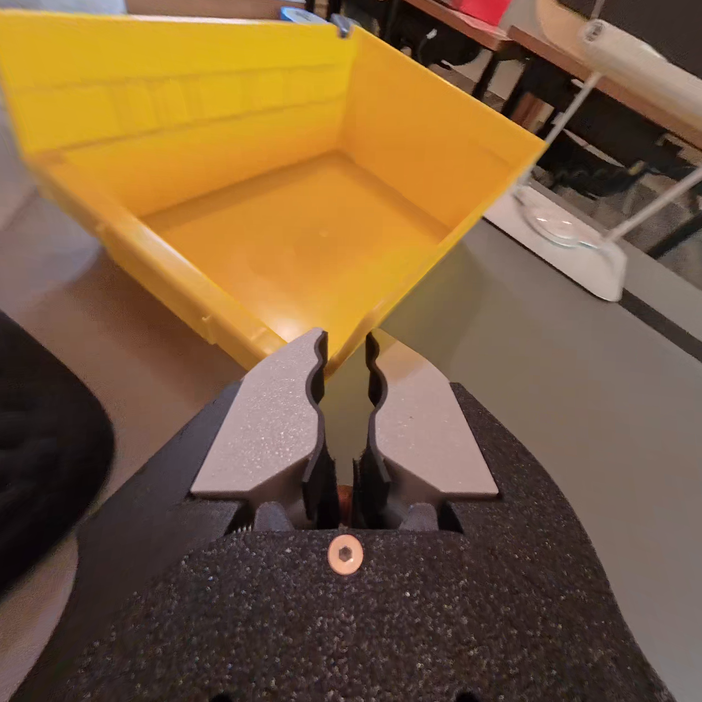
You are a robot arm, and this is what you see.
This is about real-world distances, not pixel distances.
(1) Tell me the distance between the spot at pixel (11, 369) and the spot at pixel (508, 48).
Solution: Estimated: 1.913m.
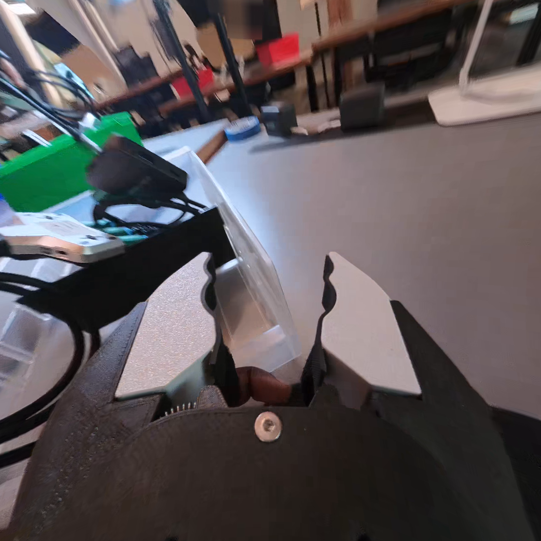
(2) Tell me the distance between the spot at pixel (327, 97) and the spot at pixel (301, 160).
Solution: Estimated: 2.370m.
